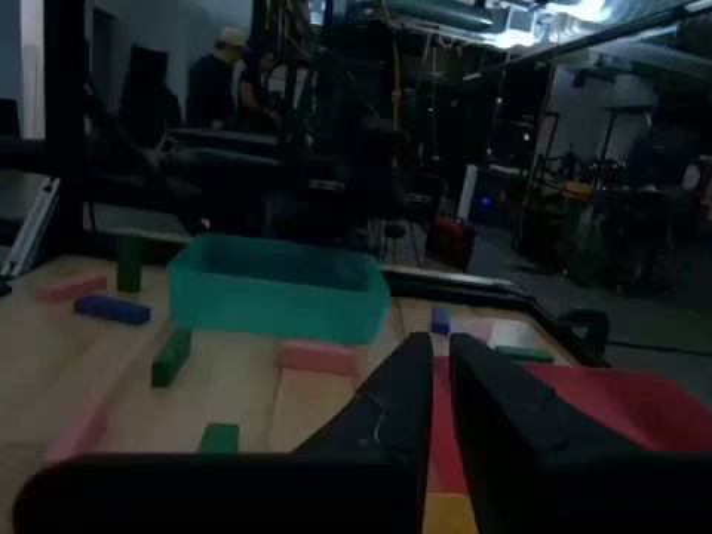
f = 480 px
Q: If I'm looking through this camera, how far away is point column 671, row 414? (in meters)
A: Measured from the camera, point column 671, row 414 is 0.43 m away.
Q: Is it point column 304, row 395 or point column 174, row 27 that's closer to the camera?
A: Comparing how far point column 304, row 395 and point column 174, row 27 are from the camera, the nearer is point column 304, row 395.
Q: From the camera, how far is point column 551, row 82? (in meters)
A: Looking through the camera, point column 551, row 82 is about 4.75 m away.
